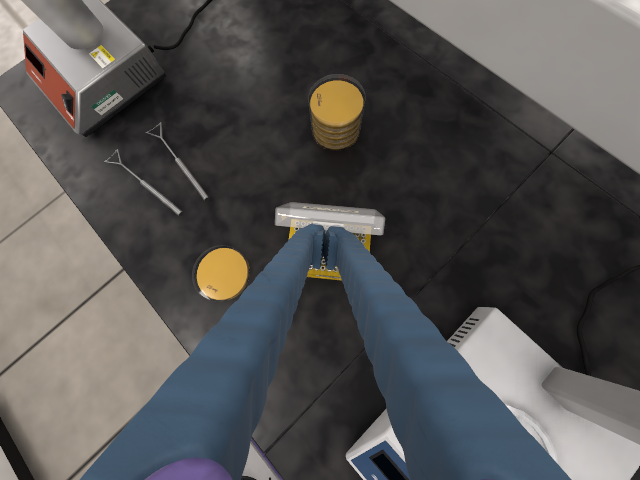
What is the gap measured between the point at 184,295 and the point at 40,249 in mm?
1573

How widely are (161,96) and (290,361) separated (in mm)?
555

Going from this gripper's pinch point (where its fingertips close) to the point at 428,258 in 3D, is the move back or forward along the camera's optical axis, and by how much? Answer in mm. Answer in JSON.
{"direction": "forward", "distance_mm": 111}

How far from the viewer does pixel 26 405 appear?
118.7cm

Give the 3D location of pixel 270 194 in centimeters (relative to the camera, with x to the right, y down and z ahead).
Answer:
(-8.7, -8.0, 45.1)

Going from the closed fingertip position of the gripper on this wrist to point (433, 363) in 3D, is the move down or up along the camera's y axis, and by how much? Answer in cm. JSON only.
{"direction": "down", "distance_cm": 3.4}

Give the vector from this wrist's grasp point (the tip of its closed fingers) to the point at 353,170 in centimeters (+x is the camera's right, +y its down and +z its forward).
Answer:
(5.4, -12.9, 15.2)

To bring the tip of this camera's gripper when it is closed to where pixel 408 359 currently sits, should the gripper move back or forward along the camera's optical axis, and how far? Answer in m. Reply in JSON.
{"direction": "back", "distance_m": 0.217}

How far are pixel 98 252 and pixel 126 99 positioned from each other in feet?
3.973

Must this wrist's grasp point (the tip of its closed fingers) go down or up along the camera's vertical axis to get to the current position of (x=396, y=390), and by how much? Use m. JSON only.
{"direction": "down", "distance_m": 0.046}

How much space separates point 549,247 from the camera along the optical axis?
0.409 meters

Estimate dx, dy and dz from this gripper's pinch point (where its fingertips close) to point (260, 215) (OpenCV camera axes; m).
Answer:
(-0.108, -0.048, 0.140)

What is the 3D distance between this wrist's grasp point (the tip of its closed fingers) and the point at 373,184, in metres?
0.198

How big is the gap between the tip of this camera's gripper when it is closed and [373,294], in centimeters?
16.9

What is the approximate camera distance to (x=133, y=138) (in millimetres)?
490

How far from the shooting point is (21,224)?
4.579 feet

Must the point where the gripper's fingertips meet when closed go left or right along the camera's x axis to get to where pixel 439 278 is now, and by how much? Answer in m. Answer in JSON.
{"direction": "right", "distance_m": 0.184}

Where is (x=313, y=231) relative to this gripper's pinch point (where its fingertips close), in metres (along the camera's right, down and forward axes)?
(-0.013, -0.016, -0.019)

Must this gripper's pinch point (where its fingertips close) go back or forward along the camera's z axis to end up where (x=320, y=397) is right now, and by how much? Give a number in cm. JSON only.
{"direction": "forward", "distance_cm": 7.3}

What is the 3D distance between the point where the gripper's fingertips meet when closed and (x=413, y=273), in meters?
0.185
